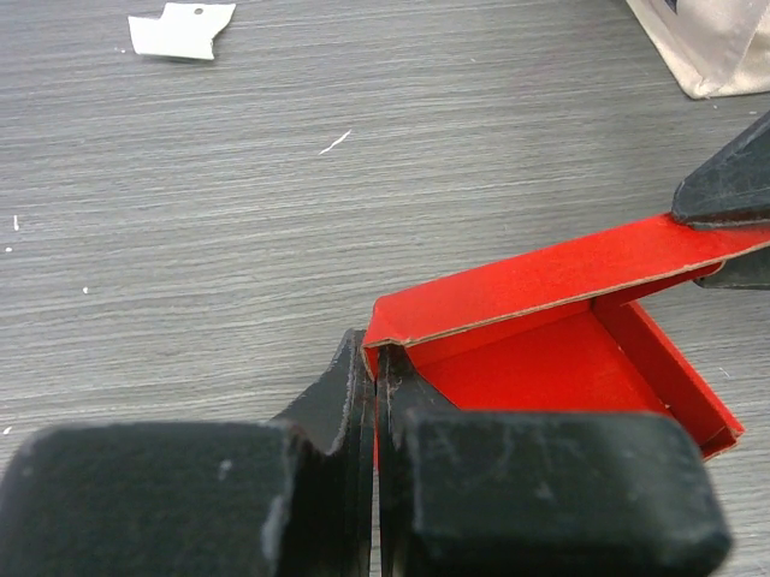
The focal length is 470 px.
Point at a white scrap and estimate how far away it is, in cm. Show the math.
Position in the image: (185, 29)
Opposite edges: (130, 30), (219, 31)
Size in the image = √((219 - 130)² + (31 - 30)²) = 89 px
True size ≈ 5.8 cm
Depth = focal length × true size / size in the image = 470 × 5.8 / 89 = 30.6 cm
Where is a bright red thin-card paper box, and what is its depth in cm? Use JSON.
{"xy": [544, 329], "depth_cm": 21.7}
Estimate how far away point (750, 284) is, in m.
0.148
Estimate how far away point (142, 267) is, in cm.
24.7
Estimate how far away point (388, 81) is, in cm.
30.4
